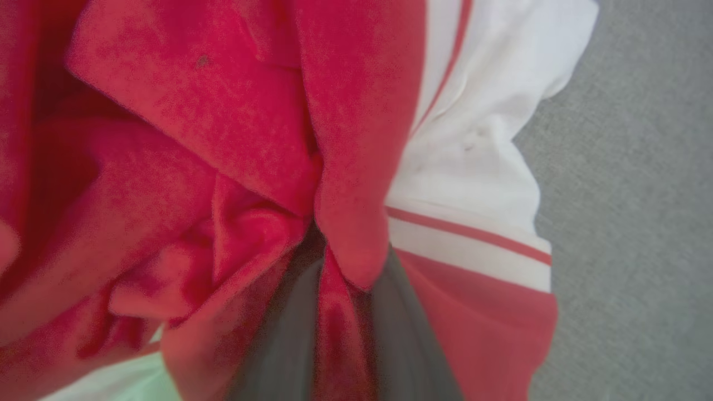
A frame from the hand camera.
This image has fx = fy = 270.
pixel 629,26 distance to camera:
10 centimeters
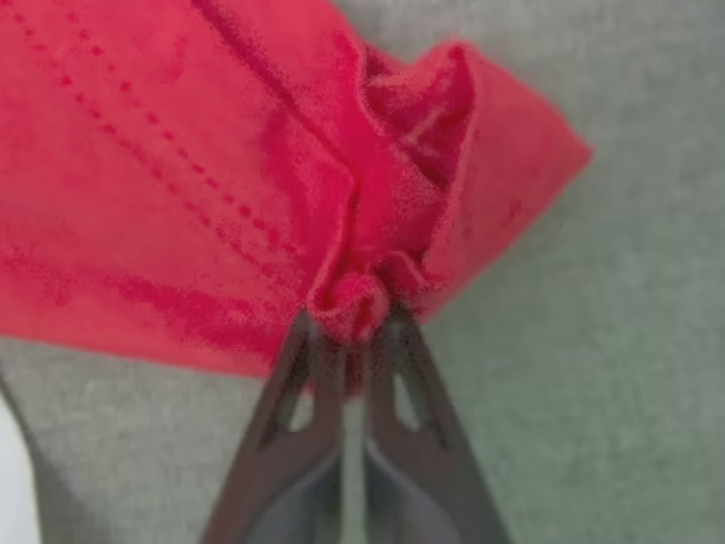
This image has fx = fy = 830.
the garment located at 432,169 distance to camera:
10 centimeters
